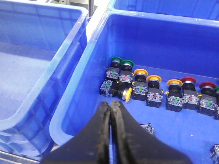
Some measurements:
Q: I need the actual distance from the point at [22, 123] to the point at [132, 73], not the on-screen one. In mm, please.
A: approximately 293 mm
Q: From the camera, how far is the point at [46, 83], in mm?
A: approximately 268 mm
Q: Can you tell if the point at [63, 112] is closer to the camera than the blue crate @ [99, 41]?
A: yes
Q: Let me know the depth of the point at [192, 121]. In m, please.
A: approximately 0.395 m
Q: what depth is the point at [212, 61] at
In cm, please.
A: approximately 43.5 cm
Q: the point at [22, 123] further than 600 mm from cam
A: no
